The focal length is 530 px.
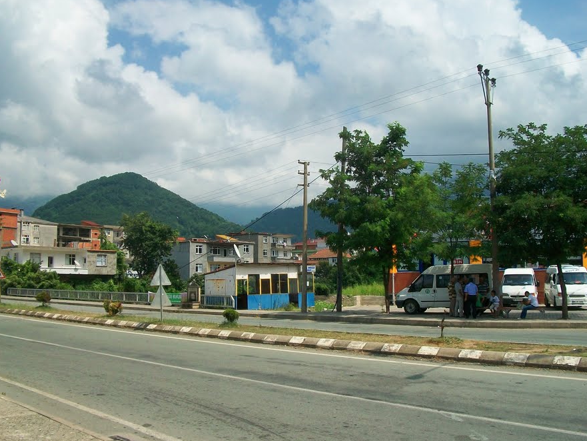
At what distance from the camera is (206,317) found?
101 ft

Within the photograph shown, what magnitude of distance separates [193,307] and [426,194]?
21.0 metres

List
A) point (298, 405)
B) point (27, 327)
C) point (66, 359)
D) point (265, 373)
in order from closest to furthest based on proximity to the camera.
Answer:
1. point (298, 405)
2. point (265, 373)
3. point (66, 359)
4. point (27, 327)

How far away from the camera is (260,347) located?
14582 millimetres

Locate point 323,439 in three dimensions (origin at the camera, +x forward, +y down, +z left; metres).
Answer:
(6.14, 2.57, -0.35)

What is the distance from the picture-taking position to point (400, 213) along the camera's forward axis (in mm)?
25620

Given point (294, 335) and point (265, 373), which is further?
point (294, 335)

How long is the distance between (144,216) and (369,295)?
4474cm

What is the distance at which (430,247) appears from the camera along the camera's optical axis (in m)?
25.7

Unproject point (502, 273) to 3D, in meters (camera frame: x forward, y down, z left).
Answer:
(33.49, 3.39, -13.23)

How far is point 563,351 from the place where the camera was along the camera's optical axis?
11079mm

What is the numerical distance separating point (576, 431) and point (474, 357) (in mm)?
5123

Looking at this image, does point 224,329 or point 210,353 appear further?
point 224,329

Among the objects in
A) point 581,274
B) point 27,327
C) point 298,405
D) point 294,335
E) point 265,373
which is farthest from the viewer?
point 581,274

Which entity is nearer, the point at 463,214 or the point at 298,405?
the point at 298,405

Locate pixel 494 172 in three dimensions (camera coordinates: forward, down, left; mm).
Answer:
(22702, -2051, -8591)

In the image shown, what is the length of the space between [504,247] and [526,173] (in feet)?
10.5

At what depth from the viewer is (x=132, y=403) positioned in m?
8.20

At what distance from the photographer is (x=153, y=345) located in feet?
51.1

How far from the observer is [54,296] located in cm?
5445

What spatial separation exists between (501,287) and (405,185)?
680cm

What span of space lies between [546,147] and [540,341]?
9738mm

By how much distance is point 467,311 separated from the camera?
23395 mm
